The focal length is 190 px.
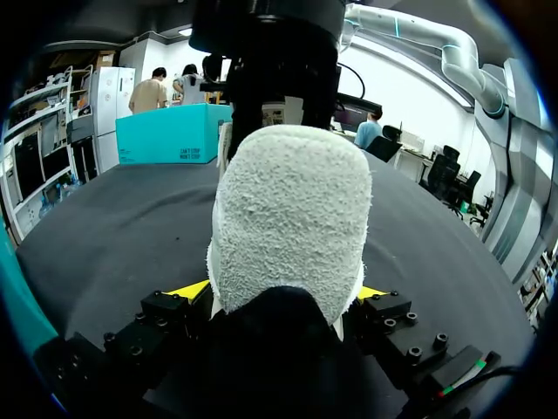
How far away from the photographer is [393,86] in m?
2.30

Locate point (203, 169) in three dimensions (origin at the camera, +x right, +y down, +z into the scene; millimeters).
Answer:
(-152, -91, 351)

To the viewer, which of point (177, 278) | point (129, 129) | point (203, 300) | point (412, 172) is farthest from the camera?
point (412, 172)

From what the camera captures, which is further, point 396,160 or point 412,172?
point 412,172

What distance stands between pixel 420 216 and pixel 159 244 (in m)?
0.42

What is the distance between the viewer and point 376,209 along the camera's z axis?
27.7cm

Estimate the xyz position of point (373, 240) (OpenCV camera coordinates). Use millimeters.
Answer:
(118, 33, 203)

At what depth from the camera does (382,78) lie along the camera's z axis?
224.9cm

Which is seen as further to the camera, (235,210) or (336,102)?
(336,102)

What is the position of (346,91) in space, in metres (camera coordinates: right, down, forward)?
(1.183, -2.096, 2.479)

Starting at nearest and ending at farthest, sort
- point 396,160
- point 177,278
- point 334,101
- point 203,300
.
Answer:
point 203,300 → point 334,101 → point 177,278 → point 396,160

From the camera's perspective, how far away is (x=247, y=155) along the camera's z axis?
0.06 meters

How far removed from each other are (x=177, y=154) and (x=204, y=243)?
1.005 feet

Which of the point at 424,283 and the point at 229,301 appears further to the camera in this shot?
the point at 424,283

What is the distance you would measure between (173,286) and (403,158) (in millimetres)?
3828

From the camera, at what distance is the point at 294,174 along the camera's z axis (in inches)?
2.17

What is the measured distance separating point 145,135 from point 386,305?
51.9 cm

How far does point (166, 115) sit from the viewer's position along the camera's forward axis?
0.32m

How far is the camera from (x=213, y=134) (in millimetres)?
398

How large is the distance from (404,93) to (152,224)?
4082 mm

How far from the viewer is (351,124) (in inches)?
103.27

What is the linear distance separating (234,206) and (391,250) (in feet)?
0.68

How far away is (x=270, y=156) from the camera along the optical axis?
0.06m
